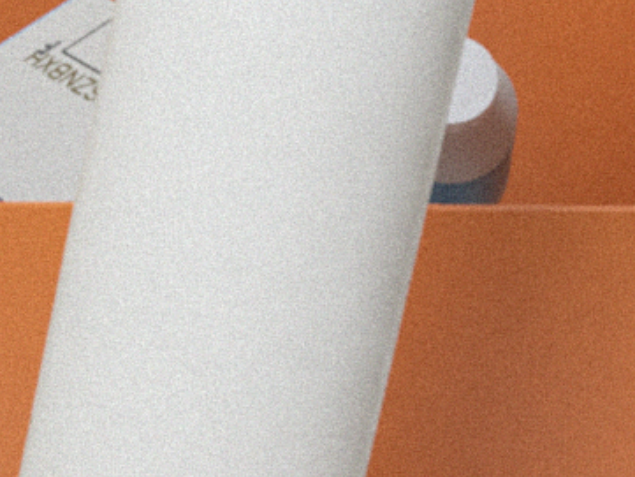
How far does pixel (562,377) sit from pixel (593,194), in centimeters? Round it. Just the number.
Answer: 40
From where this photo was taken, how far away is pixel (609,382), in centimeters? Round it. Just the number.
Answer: 57
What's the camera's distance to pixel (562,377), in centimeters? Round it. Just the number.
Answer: 57
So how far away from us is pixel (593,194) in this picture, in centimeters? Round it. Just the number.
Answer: 96
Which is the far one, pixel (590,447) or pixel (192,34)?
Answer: pixel (590,447)
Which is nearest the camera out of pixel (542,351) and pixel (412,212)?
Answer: pixel (412,212)
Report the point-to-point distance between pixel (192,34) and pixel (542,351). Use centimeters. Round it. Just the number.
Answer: 23
